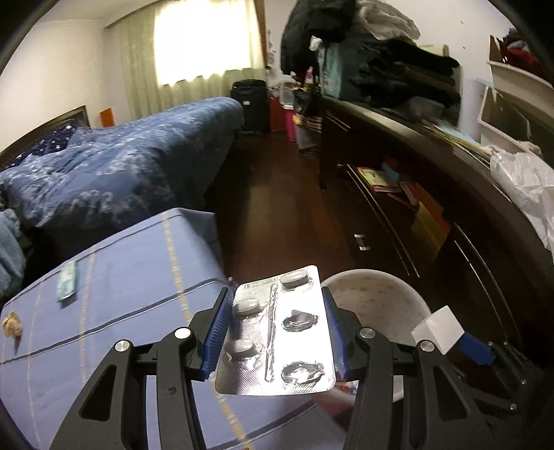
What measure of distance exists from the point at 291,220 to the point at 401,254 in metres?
0.740

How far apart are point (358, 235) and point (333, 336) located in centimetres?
71.3

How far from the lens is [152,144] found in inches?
19.90

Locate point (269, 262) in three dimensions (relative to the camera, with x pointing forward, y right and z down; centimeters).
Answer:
(93.1, -1.7, 10.7)

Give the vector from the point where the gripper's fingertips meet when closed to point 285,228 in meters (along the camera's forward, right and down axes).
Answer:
(0.964, 0.062, -0.081)

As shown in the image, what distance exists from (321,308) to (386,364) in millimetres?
49

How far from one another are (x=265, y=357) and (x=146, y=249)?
267 mm

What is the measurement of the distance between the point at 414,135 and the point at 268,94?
2458mm

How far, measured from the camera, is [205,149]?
0.912 metres

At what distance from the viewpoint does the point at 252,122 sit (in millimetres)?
2313

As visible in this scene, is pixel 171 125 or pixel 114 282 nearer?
pixel 114 282

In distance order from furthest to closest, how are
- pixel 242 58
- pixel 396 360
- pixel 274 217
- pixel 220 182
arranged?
pixel 242 58, pixel 220 182, pixel 274 217, pixel 396 360

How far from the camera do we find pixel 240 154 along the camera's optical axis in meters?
1.986

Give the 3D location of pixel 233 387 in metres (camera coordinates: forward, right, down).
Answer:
(0.077, -0.018, 0.067)

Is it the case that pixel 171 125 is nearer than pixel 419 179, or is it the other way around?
pixel 419 179

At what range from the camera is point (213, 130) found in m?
0.940

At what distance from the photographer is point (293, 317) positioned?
103mm

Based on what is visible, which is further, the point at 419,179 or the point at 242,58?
the point at 242,58

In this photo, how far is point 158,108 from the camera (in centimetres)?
233.9

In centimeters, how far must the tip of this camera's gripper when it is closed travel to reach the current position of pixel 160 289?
16.4

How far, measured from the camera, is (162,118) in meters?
1.057

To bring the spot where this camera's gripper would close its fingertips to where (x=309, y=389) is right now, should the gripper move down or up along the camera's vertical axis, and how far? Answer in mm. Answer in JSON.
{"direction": "down", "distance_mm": 27}

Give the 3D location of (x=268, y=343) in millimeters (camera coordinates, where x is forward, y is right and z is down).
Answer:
(93, -2, 51)

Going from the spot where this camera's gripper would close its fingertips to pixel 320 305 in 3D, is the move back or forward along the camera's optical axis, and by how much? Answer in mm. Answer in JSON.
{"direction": "back", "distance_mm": 27}

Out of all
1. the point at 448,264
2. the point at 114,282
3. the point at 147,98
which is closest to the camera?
the point at 114,282

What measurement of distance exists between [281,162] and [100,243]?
1675 millimetres

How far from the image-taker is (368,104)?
0.603 metres
